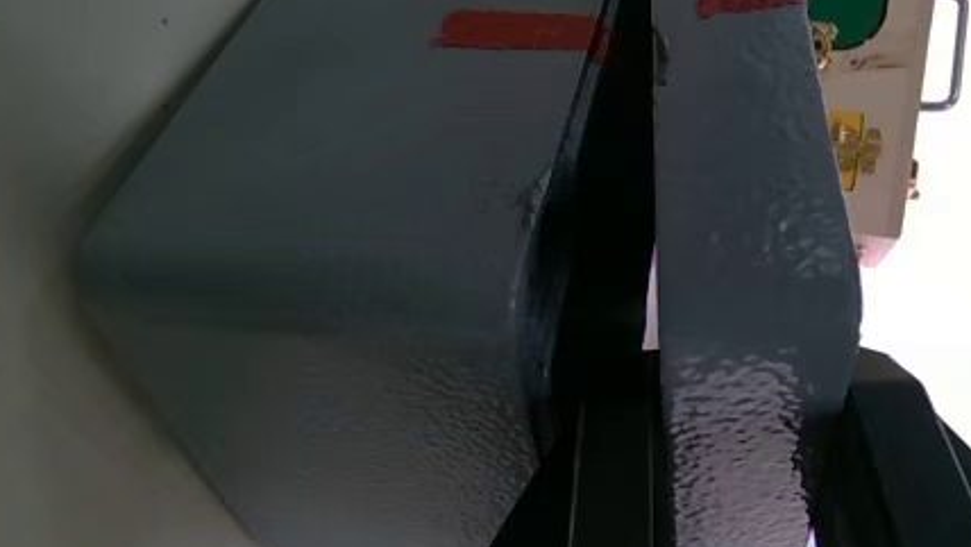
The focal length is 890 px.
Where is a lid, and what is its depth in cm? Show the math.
Position in the image: (752, 209)
Edges: (657, 240), (850, 233)
Size in the image = sqrt((850 - 657)^2 + (240 - 233)^2) = 193 px
Real size: about 1.6 cm
Distance = focal length * real size / size in the image = 890 * 1.6 / 193 = 7.4 cm
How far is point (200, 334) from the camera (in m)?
0.08
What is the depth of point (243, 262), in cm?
7.6
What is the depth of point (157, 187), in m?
0.08
